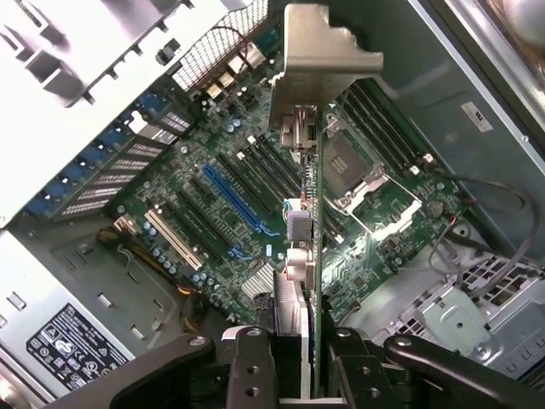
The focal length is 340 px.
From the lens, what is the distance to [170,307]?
0.36 meters

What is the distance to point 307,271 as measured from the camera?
13.2cm

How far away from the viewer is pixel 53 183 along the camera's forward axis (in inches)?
10.32

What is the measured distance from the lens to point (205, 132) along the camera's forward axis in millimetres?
384

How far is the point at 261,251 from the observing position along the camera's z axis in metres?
0.40

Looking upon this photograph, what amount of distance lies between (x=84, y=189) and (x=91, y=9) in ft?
0.76

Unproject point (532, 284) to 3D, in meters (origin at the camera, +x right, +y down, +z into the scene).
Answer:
(0.257, 0.080, 0.332)

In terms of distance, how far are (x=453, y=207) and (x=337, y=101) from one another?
186mm

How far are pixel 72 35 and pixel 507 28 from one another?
504mm

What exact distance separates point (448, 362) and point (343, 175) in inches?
12.25

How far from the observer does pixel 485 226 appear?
1.355 feet

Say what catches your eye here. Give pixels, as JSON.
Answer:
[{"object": "gpu", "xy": [309, 247]}, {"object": "motherboard", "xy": [395, 221]}]

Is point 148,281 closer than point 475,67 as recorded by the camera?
No

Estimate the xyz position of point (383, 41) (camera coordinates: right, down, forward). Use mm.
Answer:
(104, -153, 319)

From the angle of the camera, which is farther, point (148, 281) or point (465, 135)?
point (148, 281)

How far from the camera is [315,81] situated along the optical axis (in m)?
0.09

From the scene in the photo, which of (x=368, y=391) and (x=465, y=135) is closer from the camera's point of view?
(x=368, y=391)

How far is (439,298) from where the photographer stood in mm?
328
